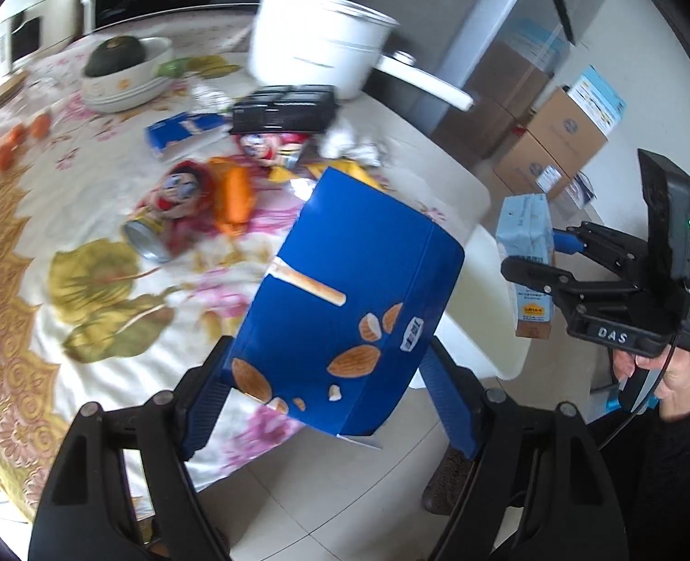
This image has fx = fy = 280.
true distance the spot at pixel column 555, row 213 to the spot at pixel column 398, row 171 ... 63.6 in.
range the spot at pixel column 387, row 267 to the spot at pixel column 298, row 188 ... 7.7 in.
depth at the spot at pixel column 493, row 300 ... 20.2 in.
